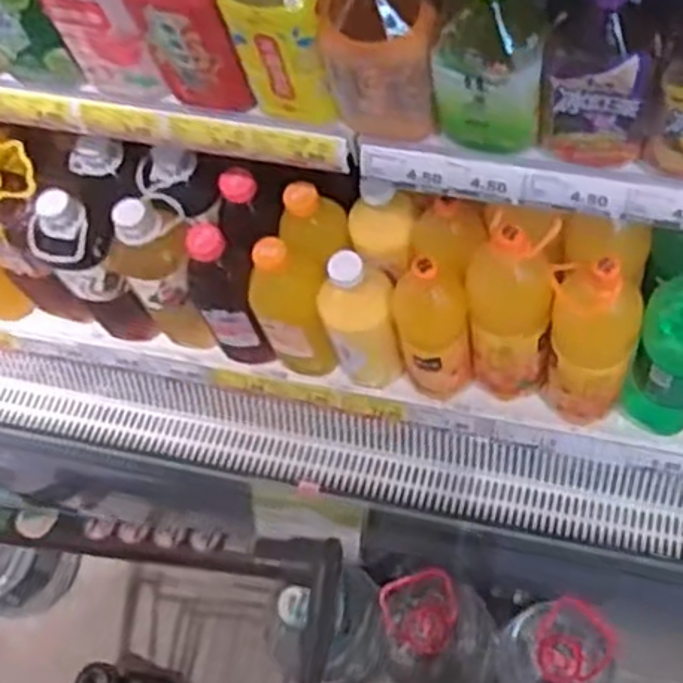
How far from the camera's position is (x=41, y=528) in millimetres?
643

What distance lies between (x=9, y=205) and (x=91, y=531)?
1.881 ft

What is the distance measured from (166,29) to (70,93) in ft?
0.65

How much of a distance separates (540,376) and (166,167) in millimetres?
511

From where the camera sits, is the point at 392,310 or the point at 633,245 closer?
the point at 633,245

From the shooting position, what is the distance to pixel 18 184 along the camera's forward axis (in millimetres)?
1086

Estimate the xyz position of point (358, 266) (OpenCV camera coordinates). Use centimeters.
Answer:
(2.0, -8.5, 100.2)

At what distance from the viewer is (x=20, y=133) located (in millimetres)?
1165

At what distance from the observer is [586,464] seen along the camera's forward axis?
3.693ft

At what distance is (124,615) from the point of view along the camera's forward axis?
149.4 cm

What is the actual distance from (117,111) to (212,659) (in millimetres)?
893

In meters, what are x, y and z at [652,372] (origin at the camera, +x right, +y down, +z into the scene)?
(0.341, 0.034, 0.956)

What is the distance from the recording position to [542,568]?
1.34m

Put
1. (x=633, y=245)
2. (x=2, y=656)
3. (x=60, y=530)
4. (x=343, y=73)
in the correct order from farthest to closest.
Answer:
(x=2, y=656) > (x=633, y=245) > (x=343, y=73) > (x=60, y=530)

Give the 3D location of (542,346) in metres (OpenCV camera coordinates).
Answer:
(0.235, 0.006, 1.036)

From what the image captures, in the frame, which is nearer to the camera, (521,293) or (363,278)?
(521,293)

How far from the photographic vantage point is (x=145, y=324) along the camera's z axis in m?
1.25

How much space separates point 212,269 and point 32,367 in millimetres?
420

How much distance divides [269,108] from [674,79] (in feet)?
1.27

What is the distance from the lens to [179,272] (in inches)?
42.76

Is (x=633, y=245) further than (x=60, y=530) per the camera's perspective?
Yes

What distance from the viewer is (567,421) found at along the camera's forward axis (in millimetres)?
1099

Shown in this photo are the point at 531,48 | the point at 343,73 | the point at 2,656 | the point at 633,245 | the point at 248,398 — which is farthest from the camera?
the point at 2,656
